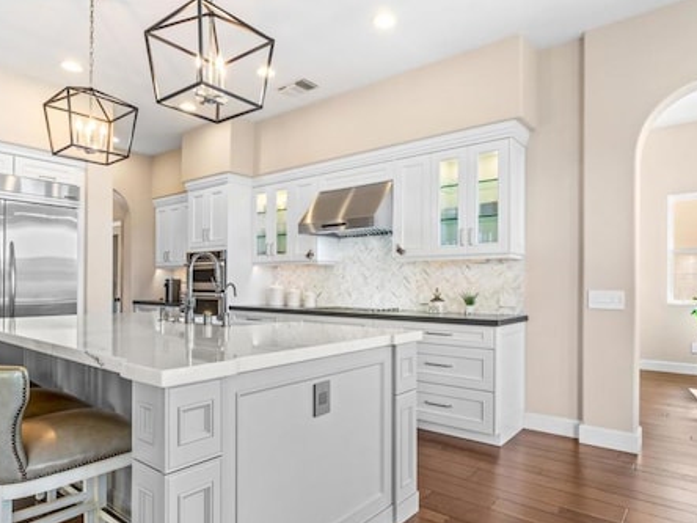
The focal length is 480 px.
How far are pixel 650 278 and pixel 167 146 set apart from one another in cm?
703

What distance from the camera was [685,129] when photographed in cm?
623

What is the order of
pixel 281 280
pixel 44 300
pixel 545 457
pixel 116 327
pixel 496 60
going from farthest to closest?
pixel 281 280, pixel 44 300, pixel 496 60, pixel 545 457, pixel 116 327

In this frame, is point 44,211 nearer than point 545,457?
No

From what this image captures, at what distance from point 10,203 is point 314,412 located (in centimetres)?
420

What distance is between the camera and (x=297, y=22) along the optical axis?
3.72 metres

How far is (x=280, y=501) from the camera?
178cm

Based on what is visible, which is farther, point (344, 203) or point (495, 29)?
point (344, 203)

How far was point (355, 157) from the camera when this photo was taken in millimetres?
4892

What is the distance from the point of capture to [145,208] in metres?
7.30

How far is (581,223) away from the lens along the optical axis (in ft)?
12.5

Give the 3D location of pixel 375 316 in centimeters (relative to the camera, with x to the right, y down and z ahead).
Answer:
(24, 49, 420)

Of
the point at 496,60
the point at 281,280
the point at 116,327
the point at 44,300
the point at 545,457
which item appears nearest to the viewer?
the point at 116,327

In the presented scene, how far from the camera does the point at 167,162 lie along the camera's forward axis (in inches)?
281

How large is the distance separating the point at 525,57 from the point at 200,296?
4.21 metres

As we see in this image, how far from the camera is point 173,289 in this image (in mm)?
6869

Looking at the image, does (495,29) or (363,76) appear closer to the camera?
(495,29)

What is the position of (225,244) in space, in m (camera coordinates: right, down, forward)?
(-1.48, -0.20, 5.74)

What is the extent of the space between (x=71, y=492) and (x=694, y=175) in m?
7.37

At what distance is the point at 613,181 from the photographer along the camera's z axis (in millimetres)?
3617

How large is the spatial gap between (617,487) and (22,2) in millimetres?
5065

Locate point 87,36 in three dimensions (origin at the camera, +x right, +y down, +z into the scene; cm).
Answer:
(-209, -179, 391)

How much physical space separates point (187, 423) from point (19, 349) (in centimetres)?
217
